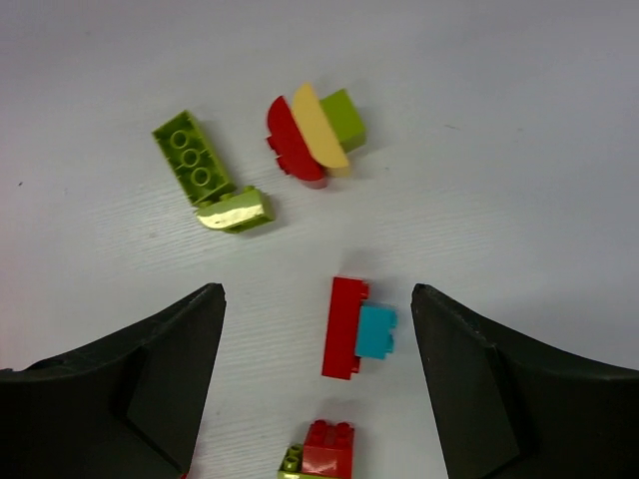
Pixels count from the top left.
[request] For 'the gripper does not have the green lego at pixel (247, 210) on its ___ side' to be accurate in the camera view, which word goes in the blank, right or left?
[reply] Right
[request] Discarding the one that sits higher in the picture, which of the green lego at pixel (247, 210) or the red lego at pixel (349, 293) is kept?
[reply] The red lego
